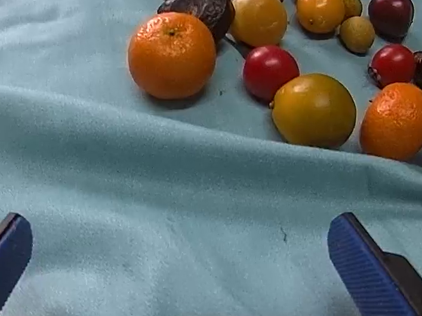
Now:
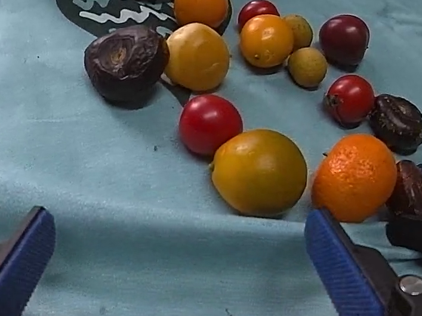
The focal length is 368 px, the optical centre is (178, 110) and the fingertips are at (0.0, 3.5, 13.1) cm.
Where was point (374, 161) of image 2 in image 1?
[415, 101]
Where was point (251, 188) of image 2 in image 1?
[307, 122]
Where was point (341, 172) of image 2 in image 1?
[386, 110]
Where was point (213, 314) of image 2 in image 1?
[269, 231]
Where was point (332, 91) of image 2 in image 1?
[378, 57]
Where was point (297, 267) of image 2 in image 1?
[346, 195]
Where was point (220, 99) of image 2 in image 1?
[279, 50]
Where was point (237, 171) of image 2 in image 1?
[295, 106]
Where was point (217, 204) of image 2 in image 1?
[276, 137]
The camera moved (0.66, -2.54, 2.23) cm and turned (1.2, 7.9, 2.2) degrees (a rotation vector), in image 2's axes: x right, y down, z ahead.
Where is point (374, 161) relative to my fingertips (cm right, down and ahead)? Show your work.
Same point in image 1: (415, 101)
Lens distortion: too large to triangulate
Depth ≈ 14.4 cm
Right of the camera ≈ 8.5 cm
Down from the camera ≈ 2.2 cm
Offset = (right, down, depth) − fingertips = (8.5, 2.2, 14.4) − (0.0, 3.5, 13.1) = (8.5, -1.3, 1.3) cm
Would the fingertips close on that exact spot? no
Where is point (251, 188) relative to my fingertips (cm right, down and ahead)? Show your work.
Same point in image 1: (307, 122)
Lens distortion: small
Corrected for the turn = (307, 122) rotated by (-1.2, -7.9, -2.2) degrees = (253, 125)
Shift in y = 125 − 188 = -63 px
Pixels from centre = 125 − 110 = 15 px
Depth = (focal length × move down − pixels from centre × move ahead) ÷ shift = (368 × (-2.54) − 15 × 2.23) ÷ (-63) = (-934.72 − 33.45) ÷ (-63) = -968.17 ÷ (-63) = 15.4 cm
Right of the camera = (x − centre x) × depth ÷ focal length = (251 − 178) × 15.4 ÷ 368 = 3.1 cm
Down from the camera = (y − centre y) × depth ÷ focal length = (188 − 110) × 15.4 ÷ 368 = 3.3 cm
Offset = (right, down, depth) − fingertips = (3.1, 3.3, 15.4) − (0.0, 3.5, 13.1) = (3.1, -0.2, 2.3) cm
Would the fingertips close on that exact spot? no
